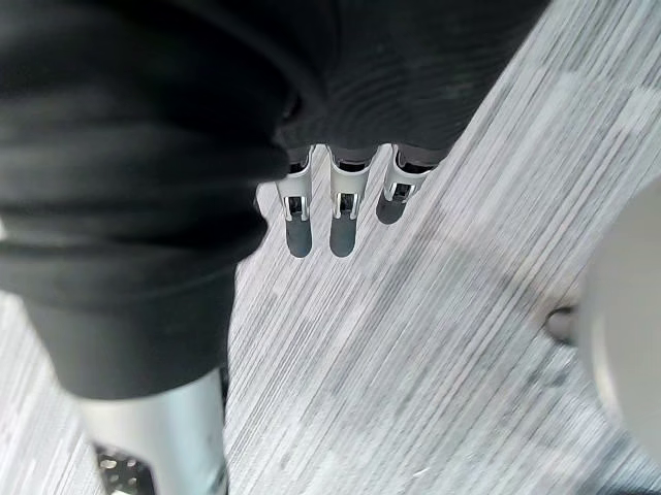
> Quick one: depth of the point at 394,111? I need it in millimetres.
I'd estimate 79 millimeters.
> Estimate the distance from the camera to the point at 581,371. I need it in millimetres.
Roughly 470 millimeters from the viewpoint.
> Can you tell how far the point at 76,34 is from the camera? I need it in millimetres.
Roughly 34 millimeters from the viewpoint.
